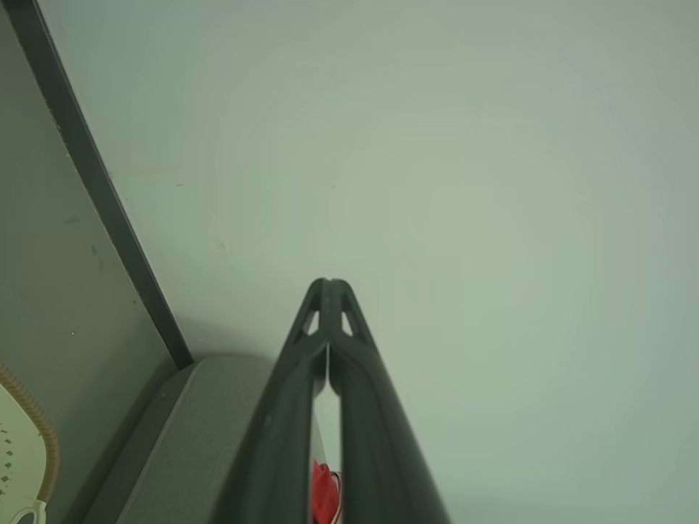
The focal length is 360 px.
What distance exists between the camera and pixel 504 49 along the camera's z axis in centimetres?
42.3

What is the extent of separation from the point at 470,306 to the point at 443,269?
97 mm

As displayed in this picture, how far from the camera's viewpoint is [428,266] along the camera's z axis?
2.012ft

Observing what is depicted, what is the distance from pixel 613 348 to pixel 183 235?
79.5 centimetres

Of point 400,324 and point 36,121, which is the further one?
point 400,324

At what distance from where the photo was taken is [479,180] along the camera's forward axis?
0.521m

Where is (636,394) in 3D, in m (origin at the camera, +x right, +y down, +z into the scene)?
(0.570, 0.263, 0.725)

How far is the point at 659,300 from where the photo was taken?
59.0 centimetres

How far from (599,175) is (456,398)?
1.734 feet

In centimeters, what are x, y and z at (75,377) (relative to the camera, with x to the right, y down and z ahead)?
(-43.4, 18.4, 52.4)

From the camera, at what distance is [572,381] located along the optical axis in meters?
0.718

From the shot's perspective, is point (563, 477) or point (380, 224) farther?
point (563, 477)

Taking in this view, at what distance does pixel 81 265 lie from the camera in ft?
1.757

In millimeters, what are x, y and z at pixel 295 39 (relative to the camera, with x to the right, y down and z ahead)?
(-66, -275, 422)

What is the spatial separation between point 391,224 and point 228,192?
10.40 inches

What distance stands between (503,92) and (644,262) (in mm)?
352

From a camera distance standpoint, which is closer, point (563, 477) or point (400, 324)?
point (400, 324)

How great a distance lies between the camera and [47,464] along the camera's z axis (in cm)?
33.7

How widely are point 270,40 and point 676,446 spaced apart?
115.3 cm

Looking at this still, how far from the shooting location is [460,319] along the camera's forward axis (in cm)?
67.7

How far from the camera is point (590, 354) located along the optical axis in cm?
67.4

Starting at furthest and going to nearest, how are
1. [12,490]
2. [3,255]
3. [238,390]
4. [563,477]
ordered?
[563,477] → [238,390] → [3,255] → [12,490]

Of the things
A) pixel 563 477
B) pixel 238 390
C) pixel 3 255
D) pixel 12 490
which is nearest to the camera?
pixel 12 490
